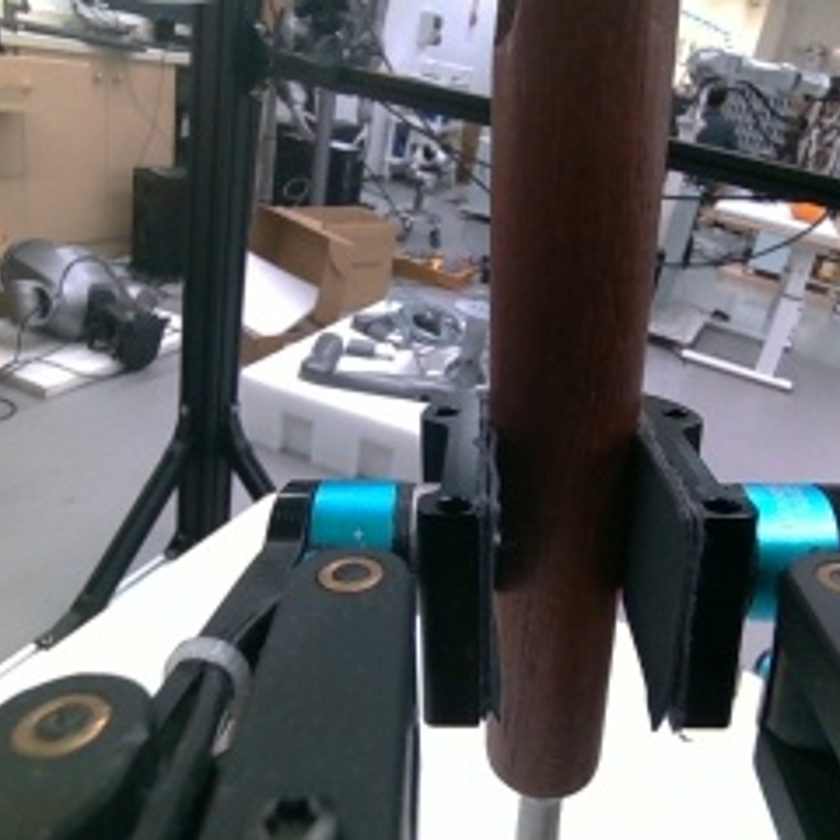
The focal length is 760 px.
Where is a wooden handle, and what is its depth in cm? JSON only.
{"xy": [586, 54], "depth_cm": 7.8}
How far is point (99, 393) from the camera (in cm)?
212.5
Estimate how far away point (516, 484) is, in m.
0.095
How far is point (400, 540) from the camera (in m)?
0.083
